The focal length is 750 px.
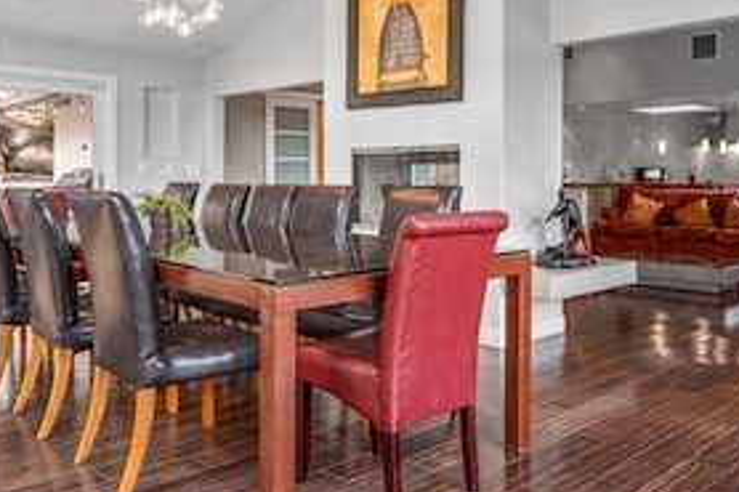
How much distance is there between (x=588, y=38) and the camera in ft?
16.9

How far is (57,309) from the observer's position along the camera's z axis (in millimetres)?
3044

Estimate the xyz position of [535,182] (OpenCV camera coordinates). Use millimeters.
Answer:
(1163, -472, 5263)

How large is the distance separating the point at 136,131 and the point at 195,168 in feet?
2.71

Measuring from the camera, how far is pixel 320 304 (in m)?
2.37

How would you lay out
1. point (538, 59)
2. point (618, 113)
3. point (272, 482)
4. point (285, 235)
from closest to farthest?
point (272, 482) → point (285, 235) → point (538, 59) → point (618, 113)

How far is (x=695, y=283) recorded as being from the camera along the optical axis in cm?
671

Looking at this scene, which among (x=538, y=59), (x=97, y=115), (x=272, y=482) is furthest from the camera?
(x=97, y=115)

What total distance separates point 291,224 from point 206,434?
4.44 ft

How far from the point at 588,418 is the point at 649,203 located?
570cm

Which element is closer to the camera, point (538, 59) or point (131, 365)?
point (131, 365)

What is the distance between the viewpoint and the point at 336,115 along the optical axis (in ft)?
20.1

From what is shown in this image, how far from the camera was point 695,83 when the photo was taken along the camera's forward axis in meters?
7.51

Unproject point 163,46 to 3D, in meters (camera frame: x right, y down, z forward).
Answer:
(-2.21, -2.16, 7.78)

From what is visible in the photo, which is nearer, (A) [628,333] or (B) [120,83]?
(A) [628,333]

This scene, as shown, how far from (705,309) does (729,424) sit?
113 inches

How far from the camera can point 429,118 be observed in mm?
5386

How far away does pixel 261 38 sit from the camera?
25.0ft

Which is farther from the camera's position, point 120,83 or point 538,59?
point 120,83

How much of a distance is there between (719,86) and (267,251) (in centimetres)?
588

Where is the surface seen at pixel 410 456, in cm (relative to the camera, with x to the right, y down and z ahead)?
(16, 80, 305)

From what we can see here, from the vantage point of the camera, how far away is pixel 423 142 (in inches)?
214

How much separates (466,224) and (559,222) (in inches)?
127
